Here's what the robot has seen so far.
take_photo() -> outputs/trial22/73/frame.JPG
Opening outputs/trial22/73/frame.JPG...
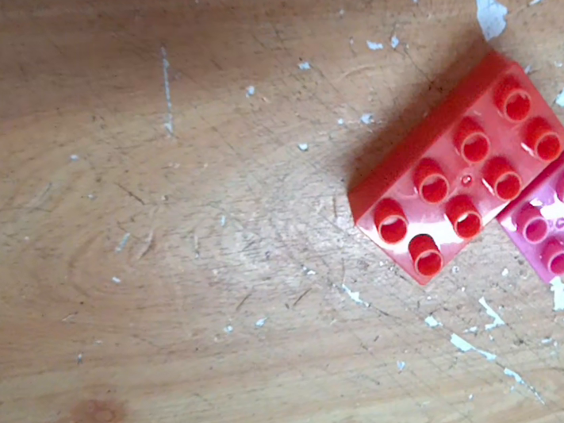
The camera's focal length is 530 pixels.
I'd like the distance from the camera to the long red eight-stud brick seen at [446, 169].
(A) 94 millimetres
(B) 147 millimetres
(B)
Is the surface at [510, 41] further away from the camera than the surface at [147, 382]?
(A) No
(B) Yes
(A)
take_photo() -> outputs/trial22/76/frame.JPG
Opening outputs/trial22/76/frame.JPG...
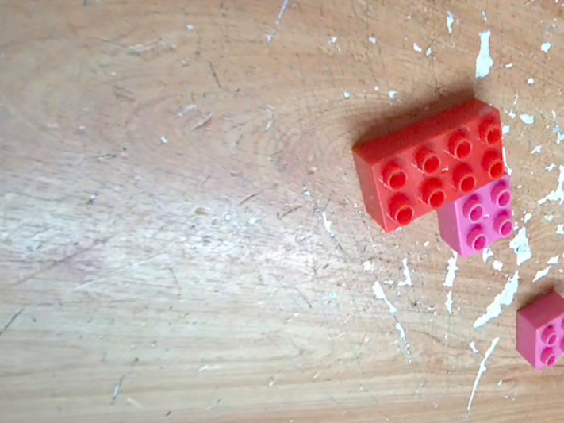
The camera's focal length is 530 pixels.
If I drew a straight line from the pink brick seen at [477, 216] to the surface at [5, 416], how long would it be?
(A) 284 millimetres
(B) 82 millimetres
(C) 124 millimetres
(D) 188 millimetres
(D)
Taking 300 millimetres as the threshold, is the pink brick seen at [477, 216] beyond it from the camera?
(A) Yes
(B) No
(B)
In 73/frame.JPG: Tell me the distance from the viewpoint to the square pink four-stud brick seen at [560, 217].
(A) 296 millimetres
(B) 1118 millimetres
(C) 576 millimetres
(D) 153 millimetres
(D)
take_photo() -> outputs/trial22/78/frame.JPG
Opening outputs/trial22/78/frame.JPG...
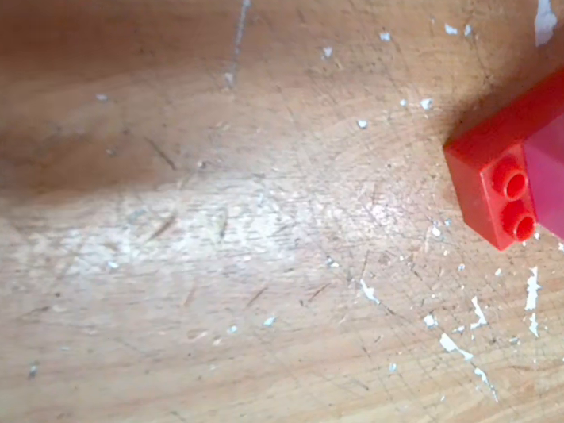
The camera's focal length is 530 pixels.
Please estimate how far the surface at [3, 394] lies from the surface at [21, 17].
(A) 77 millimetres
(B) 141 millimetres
(A)
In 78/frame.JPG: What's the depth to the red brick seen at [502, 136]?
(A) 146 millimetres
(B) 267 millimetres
(A)
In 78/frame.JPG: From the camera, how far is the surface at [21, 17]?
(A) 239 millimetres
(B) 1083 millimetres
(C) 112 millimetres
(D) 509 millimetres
(C)
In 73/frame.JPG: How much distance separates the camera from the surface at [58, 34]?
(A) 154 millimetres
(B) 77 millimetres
(A)
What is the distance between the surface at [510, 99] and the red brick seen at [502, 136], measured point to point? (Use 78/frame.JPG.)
17 millimetres
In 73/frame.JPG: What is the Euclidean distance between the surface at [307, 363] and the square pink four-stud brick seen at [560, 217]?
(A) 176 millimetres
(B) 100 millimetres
(B)
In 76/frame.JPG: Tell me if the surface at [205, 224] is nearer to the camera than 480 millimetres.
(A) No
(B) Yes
(B)
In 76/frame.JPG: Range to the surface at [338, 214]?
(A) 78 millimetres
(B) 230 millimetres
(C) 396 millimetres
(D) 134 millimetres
(B)
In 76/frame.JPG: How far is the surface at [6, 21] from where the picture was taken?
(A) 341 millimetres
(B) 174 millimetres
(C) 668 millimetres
(B)
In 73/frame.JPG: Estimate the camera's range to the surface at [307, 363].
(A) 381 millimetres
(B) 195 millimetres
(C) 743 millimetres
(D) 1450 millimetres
(B)
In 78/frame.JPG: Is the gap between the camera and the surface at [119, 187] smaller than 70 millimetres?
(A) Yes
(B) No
(B)
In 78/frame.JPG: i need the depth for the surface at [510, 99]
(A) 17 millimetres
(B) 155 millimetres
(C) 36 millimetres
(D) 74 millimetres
(B)
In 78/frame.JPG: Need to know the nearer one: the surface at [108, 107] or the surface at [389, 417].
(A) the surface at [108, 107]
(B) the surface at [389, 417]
(A)
